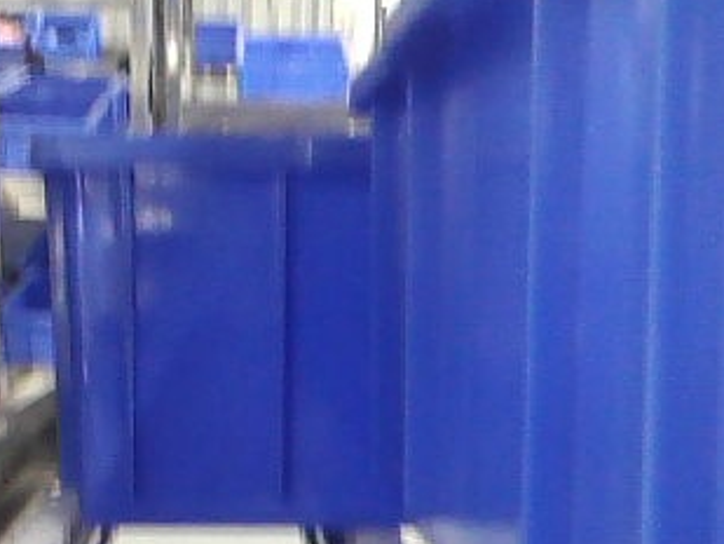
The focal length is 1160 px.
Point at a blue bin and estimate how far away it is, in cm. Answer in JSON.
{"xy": [226, 334], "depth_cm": 51.9}
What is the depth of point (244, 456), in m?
0.54
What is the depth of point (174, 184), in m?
0.50
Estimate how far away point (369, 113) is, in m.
0.50
